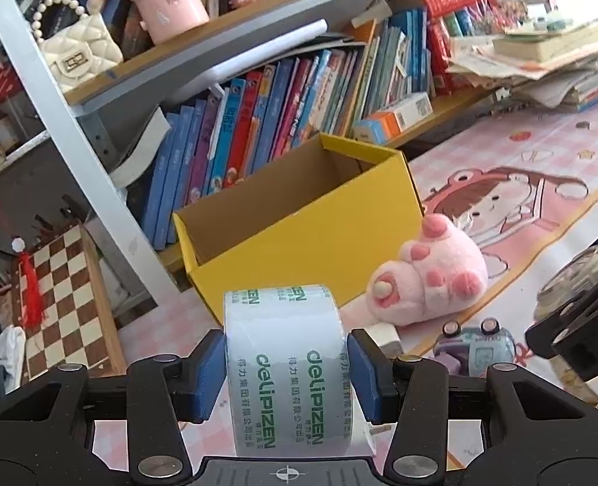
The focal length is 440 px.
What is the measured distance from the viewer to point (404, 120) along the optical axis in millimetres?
702

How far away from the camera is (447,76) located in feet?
2.519

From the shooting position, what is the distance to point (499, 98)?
0.749m

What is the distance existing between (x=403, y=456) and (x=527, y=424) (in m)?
0.025

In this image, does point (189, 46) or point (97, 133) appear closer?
point (189, 46)

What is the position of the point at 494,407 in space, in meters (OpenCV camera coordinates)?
(0.041, 0.035, 0.080)

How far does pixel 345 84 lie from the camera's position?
2.331ft

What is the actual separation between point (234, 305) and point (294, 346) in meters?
0.028

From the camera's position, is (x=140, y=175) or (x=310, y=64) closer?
(x=140, y=175)

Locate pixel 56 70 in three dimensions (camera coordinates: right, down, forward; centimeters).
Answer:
(-32.6, -23.1, 48.6)

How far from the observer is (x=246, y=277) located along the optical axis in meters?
0.399

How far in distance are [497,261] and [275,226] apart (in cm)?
22.1

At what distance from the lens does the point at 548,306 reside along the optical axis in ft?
0.592

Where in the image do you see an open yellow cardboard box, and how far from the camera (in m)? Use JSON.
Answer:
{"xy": [289, 257], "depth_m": 0.408}

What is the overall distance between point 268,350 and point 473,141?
2.049 ft

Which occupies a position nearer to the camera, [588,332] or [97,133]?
[588,332]

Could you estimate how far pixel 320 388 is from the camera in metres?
0.143

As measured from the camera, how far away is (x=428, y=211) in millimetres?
535
